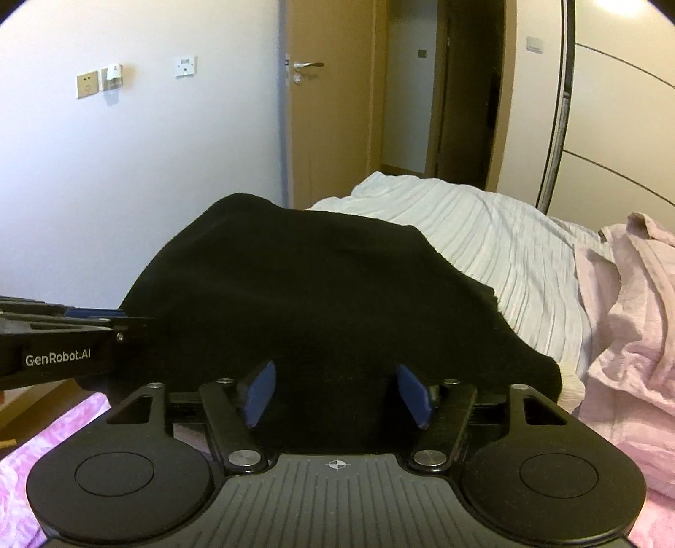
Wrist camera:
the point at column 126, row 218 depth (centimeters):
98
the point at column 359, row 136/the point at column 195, row 145 closer to camera:
point at column 195, row 145
the point at column 126, row 218 distance from the point at column 158, row 135 (centimeters):
33
camera-to-point at column 485, row 226 distance (centimeters):
58
depth at the point at column 489, row 274 (centimeters):
42
